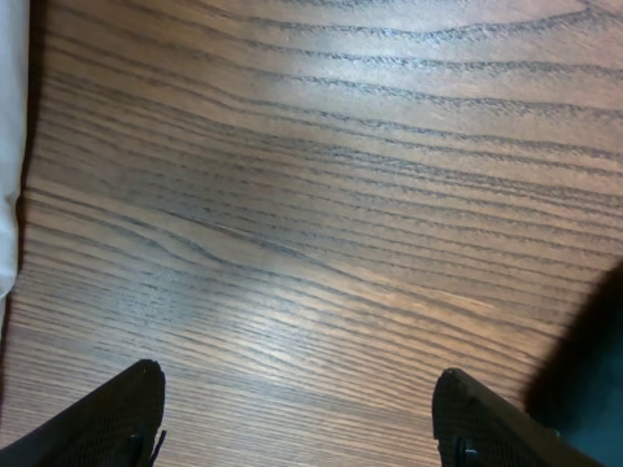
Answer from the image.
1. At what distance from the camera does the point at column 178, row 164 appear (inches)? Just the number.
6.1
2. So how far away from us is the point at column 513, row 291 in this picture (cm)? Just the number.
19.5
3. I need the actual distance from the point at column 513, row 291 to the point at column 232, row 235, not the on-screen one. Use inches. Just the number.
5.1
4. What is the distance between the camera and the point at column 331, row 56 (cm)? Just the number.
14.5
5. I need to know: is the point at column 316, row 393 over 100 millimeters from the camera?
yep
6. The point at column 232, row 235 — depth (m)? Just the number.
0.170
